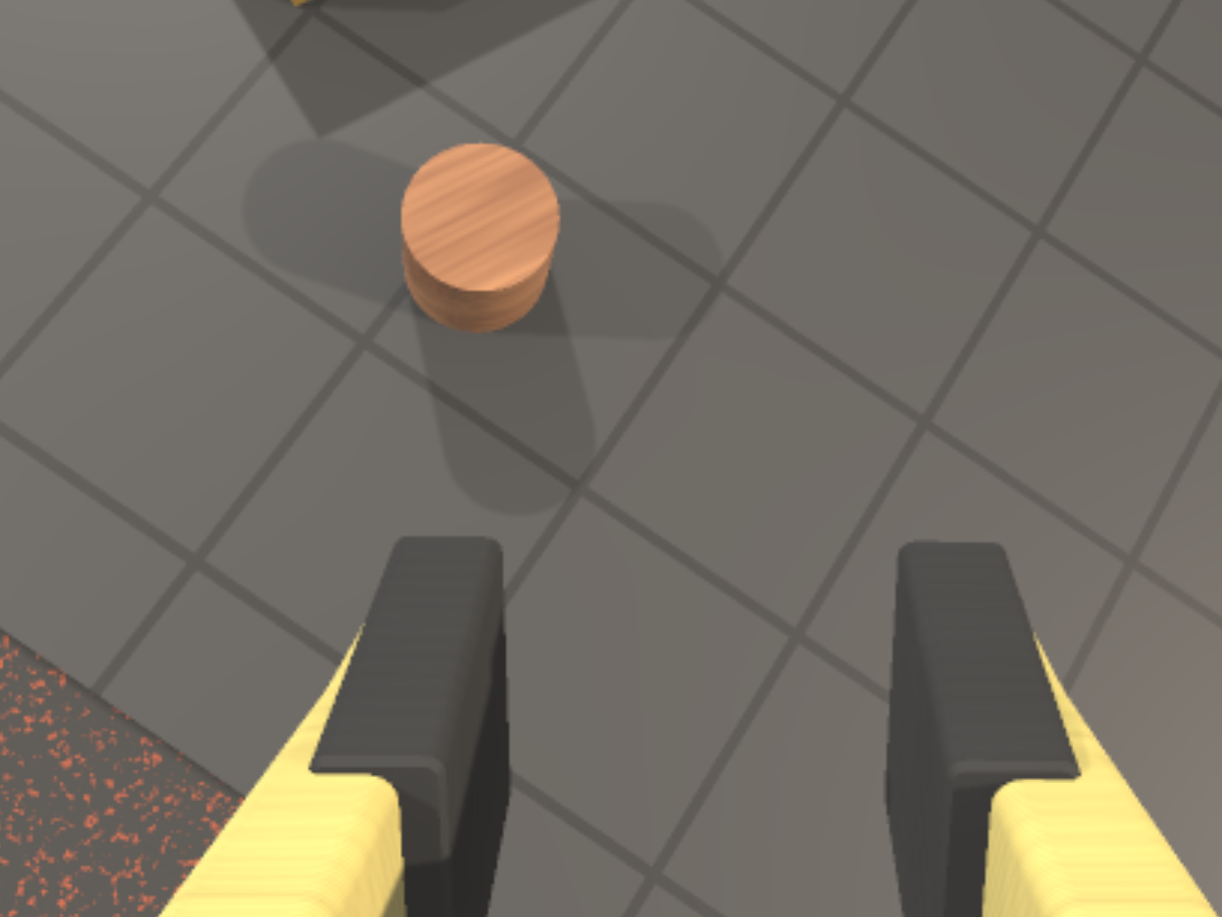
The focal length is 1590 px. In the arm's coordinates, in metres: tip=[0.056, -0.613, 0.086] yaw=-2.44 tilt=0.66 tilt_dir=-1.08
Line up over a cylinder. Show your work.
Cylinder: pixel (477, 235)
Where the gripper would land if lowered vertically: (577, 711)
Gap right in the picture ≈ -0.020 m
Gap up in the picture ≈ 0.068 m
Picture right, in the arm's axes = (cos(yaw), sin(yaw)) = (cos(-2.44), sin(-2.44)) = (-0.764, -0.645)
Picture up, in the arm's axes = (-sin(yaw), cos(yaw)) = (0.645, -0.764)
Move = gap right × picture right + gap up × picture up = -0.020 × (-0.764, -0.645) + 0.068 × (0.645, -0.764) = (0.059, -0.039) m
New position = tip + move = (0.056, -0.613) + (0.059, -0.039) = (0.115, -0.652) m
Distance to move = √(0.059² + (-0.039)²) = 0.071 m
Already lined up (within 0.02 m)? 0.071 ≥ 0.02, so no
